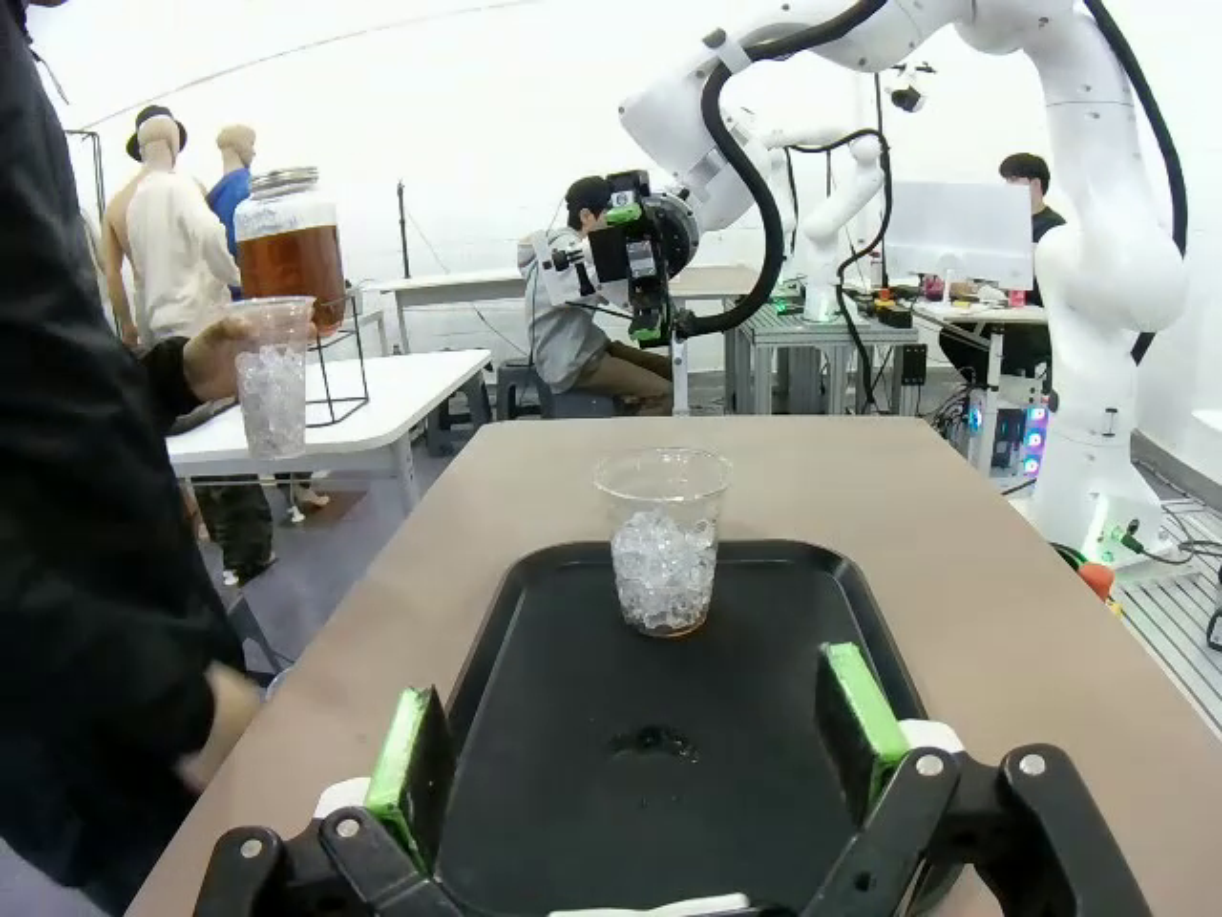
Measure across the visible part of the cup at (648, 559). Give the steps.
Real span ≈ 12.4 cm
Endpoints: (638, 630), (666, 449)
Span in the image = √((666 − 638)² + (630 − 449)²) = 183 px
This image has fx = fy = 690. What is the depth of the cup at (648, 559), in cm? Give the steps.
Depth = focal length × real span / span in the image = 690 × 12.4 / 183 = 46.8 cm
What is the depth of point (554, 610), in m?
0.487
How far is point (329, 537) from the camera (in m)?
2.624
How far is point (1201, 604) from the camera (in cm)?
57.2
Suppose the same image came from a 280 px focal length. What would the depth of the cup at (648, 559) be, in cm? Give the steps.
Depth = focal length × real span / span in the image = 280 × 12.4 / 183 = 19.0 cm
